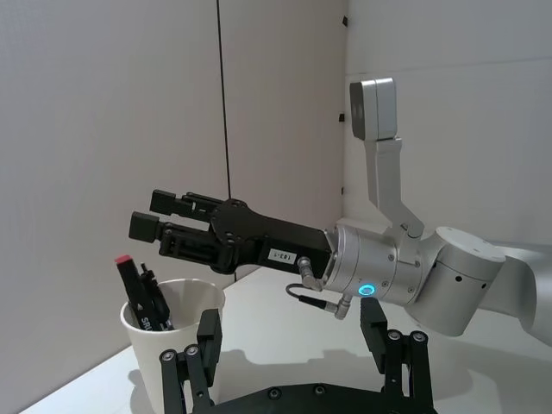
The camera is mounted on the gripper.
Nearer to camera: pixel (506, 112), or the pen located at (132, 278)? The pen located at (132, 278).
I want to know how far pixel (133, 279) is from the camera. 11.0 inches.
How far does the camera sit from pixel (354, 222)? 33.4 inches.
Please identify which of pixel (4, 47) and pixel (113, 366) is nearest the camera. Pixel (4, 47).
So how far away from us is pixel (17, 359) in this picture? 12.6 inches.
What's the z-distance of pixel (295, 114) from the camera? 25.2 inches.
